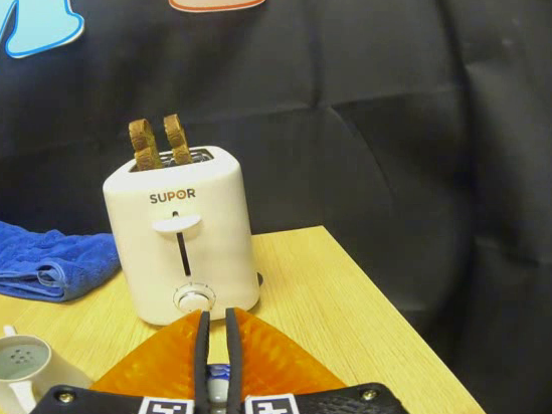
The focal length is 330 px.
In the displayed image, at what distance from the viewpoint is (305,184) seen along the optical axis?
49.9cm

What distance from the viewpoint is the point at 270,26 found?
0.419 m

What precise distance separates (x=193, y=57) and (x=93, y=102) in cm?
16.8

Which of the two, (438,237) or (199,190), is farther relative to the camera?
(438,237)

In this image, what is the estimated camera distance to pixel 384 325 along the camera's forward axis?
24.4 cm

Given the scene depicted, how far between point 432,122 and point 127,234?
0.397 m

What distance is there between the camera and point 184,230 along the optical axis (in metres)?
0.237

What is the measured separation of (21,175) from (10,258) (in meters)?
0.157

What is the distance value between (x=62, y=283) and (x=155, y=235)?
0.157 metres

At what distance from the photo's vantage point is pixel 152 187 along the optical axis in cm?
22.4

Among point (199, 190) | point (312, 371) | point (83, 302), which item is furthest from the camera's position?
point (83, 302)

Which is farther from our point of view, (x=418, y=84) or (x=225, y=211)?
(x=418, y=84)

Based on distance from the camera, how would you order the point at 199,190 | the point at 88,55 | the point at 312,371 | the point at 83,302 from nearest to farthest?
the point at 312,371, the point at 199,190, the point at 83,302, the point at 88,55

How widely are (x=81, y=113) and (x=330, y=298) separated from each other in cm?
42.8

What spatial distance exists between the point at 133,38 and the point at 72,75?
0.110 metres

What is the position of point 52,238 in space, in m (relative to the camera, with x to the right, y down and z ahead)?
(-0.344, 0.067, 0.415)

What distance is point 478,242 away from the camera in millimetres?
377

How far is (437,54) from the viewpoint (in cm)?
34.8

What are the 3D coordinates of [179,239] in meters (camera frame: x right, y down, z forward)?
(-0.073, 0.030, 0.240)

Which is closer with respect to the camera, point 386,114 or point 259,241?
point 386,114

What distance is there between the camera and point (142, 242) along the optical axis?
23.6 centimetres

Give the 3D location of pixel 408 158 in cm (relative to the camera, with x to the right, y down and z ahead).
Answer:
(19.3, -7.3, 43.1)

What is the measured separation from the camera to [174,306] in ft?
0.838
